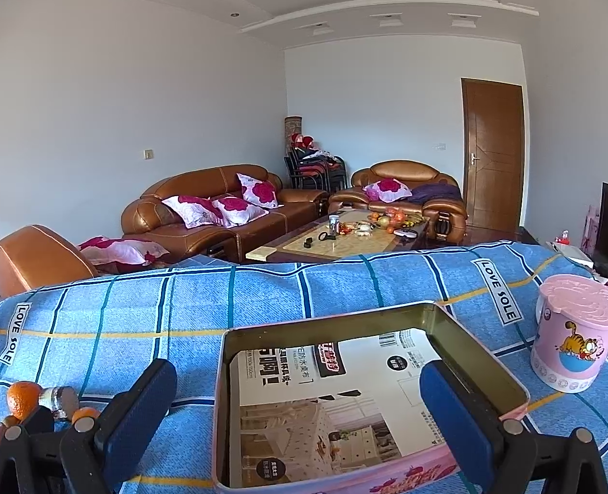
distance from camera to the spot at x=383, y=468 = 11.1 cm.
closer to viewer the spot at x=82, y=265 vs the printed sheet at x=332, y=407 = The printed sheet at x=332, y=407.
